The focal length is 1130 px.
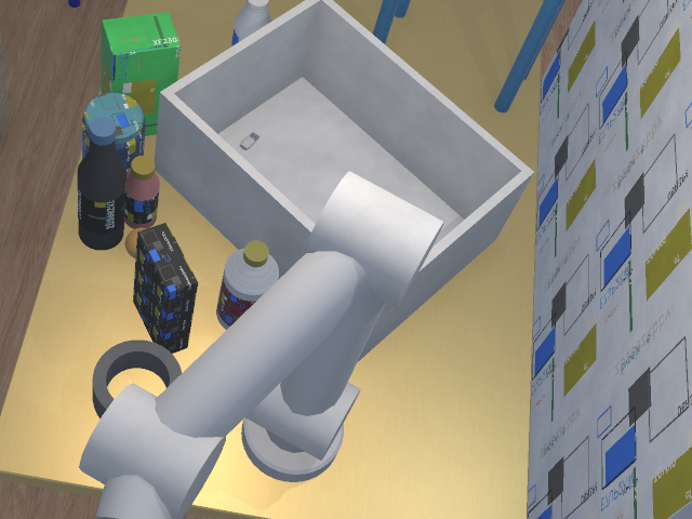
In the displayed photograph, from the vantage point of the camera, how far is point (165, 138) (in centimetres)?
150.8

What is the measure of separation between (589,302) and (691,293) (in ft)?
1.115

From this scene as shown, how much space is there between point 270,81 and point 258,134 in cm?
7.9

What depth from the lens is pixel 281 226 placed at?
142.2cm

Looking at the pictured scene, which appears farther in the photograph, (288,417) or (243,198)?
(243,198)

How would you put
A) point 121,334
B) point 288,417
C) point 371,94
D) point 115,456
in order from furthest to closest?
point 371,94
point 121,334
point 288,417
point 115,456

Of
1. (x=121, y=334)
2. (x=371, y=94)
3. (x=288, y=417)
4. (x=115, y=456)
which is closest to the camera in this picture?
(x=115, y=456)

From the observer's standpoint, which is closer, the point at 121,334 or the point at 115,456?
the point at 115,456

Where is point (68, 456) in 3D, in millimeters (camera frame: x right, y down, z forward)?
(-332, 236, 1351)

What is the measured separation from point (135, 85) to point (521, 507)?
2.450 feet

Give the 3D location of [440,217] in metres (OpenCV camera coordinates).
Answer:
(0.137, -0.060, 1.635)

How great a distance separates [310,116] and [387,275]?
0.681 metres

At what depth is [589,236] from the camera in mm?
1637

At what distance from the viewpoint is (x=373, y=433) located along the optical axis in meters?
1.443

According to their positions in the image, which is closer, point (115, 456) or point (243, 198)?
point (115, 456)

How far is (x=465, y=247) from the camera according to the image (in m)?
1.496

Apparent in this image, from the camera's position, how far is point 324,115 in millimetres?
1692

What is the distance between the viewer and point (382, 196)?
1069 mm

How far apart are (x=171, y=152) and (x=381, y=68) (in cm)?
31.5

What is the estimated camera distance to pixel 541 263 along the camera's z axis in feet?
6.115

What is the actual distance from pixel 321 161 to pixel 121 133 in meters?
0.318

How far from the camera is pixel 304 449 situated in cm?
131.7

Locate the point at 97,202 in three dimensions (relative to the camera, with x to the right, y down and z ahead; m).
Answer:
(-0.309, -0.071, 1.407)
